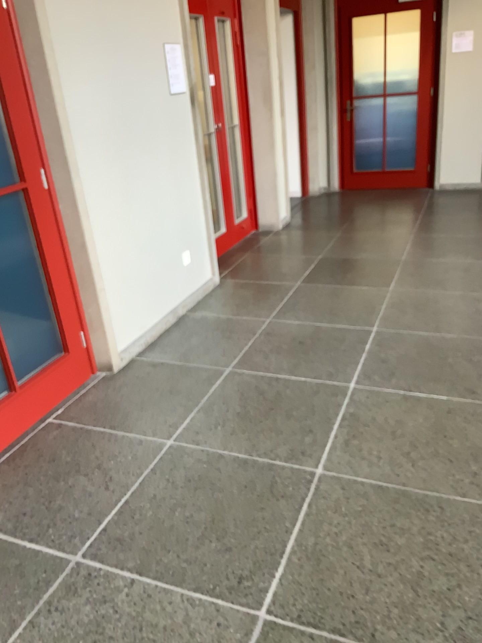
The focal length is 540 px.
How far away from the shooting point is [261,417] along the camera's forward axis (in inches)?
102

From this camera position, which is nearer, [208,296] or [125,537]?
[125,537]

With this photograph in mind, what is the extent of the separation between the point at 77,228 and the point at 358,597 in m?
2.13

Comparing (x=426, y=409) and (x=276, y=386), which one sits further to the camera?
(x=276, y=386)

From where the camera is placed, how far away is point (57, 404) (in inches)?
110

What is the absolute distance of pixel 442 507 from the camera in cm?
196

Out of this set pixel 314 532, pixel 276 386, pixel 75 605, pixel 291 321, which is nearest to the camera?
pixel 75 605

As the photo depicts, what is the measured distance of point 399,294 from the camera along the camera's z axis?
3.80m

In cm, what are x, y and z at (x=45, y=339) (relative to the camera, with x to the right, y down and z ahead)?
(-98, 10, 269)

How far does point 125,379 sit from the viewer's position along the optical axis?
3.05 m

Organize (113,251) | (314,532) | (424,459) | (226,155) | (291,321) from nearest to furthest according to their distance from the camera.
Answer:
(314,532) < (424,459) < (113,251) < (291,321) < (226,155)

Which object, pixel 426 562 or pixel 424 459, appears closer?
pixel 426 562

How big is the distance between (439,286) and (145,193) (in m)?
2.14

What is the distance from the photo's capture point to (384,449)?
7.52 feet

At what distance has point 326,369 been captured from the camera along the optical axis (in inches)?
116

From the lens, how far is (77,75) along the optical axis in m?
2.69

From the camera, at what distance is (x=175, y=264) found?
376 centimetres

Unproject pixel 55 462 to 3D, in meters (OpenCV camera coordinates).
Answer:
(-0.83, 0.63, 2.38)

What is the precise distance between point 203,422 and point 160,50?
233 centimetres

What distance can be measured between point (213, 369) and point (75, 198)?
46.2 inches

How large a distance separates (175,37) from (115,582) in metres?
3.24

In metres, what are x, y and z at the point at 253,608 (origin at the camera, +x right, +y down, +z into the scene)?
(0.04, 0.88, 1.65)

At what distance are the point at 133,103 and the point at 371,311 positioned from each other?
1.97m
